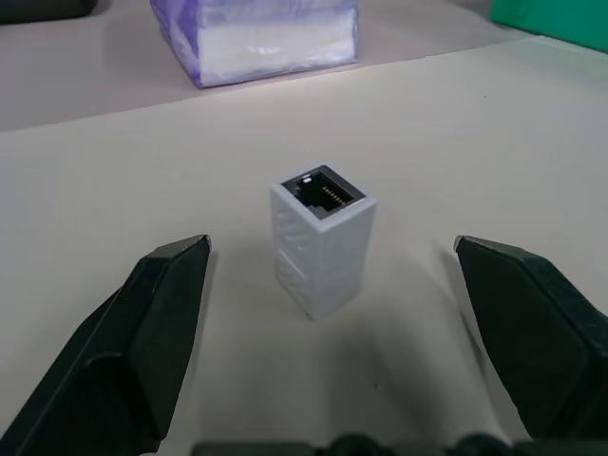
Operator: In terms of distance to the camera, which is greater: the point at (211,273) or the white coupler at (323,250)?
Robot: point at (211,273)
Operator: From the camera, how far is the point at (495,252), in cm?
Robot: 8.3
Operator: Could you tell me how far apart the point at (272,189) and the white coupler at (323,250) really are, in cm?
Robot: 1.9
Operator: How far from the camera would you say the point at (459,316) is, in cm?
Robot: 9.8
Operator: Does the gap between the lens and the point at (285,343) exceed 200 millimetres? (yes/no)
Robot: No
